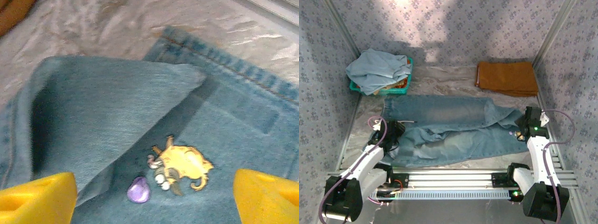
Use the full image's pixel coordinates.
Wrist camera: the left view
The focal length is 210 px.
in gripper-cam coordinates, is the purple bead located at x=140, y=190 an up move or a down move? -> down
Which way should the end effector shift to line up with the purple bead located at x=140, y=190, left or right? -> left
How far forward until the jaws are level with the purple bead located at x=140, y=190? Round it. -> around 0.08 meters
